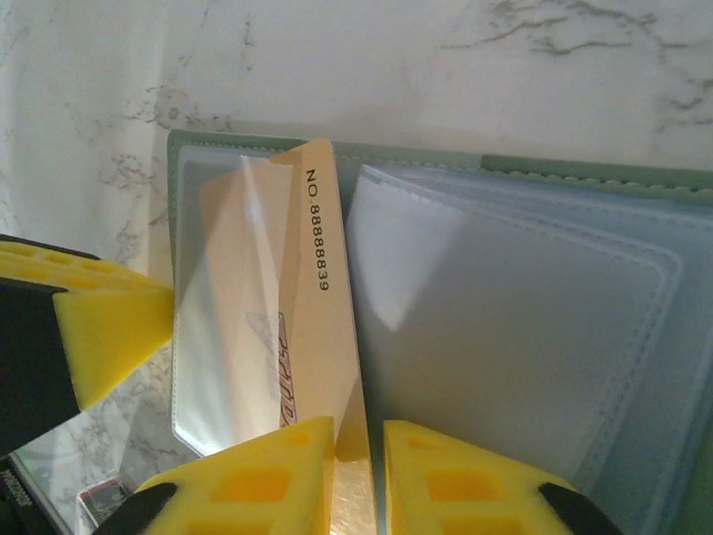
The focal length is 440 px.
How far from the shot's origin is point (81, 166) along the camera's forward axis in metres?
0.19

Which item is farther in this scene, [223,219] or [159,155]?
[159,155]

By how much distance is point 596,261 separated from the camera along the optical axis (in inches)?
2.75

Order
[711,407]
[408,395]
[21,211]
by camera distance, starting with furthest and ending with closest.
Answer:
[21,211], [408,395], [711,407]

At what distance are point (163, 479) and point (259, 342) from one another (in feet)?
0.15

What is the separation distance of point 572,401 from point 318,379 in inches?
2.00

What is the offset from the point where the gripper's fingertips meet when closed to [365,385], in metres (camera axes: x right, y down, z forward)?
(0.002, -0.011, 0.004)

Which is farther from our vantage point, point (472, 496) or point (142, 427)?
point (142, 427)

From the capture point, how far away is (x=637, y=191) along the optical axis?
0.226 feet

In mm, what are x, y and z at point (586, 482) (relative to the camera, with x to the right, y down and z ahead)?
(39, 36, 74)

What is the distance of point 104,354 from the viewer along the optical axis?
0.12 meters

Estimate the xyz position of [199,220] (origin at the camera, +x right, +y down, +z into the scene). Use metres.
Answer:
(-0.044, -0.014, 0.122)

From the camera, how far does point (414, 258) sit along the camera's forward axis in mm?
87

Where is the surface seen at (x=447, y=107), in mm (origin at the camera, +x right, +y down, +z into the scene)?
(18, -33, 87)

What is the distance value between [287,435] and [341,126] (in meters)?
0.07

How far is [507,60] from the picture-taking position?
0.259 feet

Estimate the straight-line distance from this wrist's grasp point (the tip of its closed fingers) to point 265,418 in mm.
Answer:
31

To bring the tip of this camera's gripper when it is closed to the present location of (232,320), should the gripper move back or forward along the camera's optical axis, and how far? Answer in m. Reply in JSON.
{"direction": "forward", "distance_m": 0.024}

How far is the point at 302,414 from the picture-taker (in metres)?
0.10

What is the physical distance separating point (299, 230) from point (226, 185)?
0.03m

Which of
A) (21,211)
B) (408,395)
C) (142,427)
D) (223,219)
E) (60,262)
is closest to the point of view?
(408,395)

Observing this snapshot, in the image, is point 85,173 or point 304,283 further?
point 85,173

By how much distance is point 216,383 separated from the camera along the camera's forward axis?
0.417 feet

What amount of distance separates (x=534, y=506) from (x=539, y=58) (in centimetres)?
7.1

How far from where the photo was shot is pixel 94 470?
22.1 cm

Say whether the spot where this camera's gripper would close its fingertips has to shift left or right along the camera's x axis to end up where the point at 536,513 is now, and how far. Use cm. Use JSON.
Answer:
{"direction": "right", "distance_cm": 2.3}

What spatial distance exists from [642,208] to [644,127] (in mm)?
13
